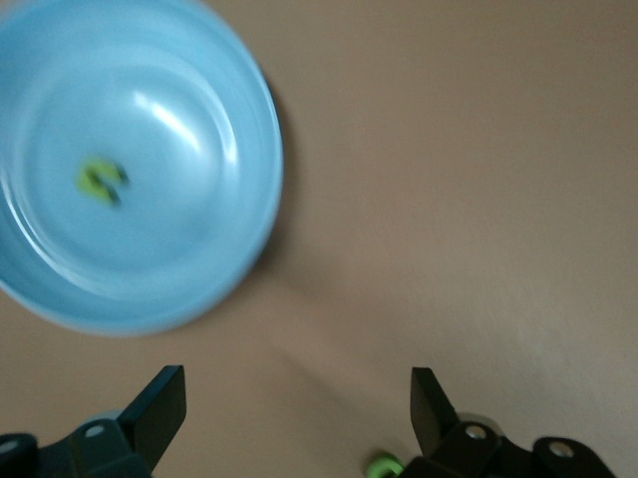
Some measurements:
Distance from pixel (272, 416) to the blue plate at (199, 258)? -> 4.4 inches
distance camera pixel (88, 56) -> 9.0 inches
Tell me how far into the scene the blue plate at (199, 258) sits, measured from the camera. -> 9.1 inches
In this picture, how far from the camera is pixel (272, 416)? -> 9.8 inches
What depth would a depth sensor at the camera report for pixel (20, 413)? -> 9.9 inches
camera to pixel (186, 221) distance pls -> 9.2 inches
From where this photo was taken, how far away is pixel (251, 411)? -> 9.8 inches
